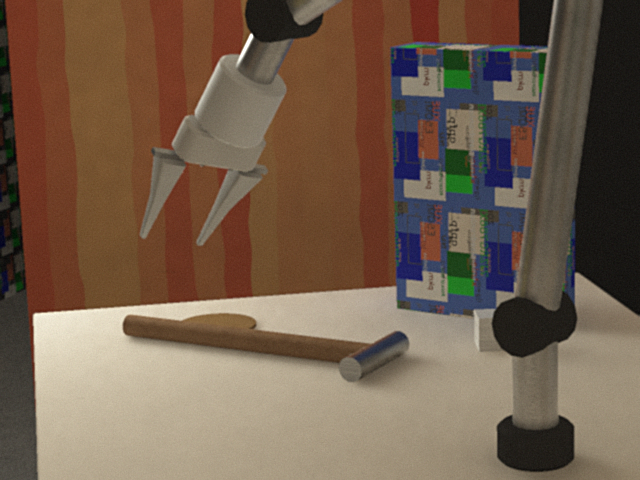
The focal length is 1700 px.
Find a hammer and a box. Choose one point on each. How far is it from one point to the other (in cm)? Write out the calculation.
Hammer: at (275, 343), depth ≈ 185.1 cm
Box: at (463, 172), depth ≈ 195.4 cm
Difference across the image ≈ 28.5 cm
Depth difference = 195.4 - 185.1 = 10.3 cm
Straight-line distance = sqrt(difference across the image^2 + depth difference^2) = sqrt(28.5^2 + 10.3^2) = 30.3 cm
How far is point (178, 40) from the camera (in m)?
2.34
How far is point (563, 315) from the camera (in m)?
1.48
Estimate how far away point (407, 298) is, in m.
2.03
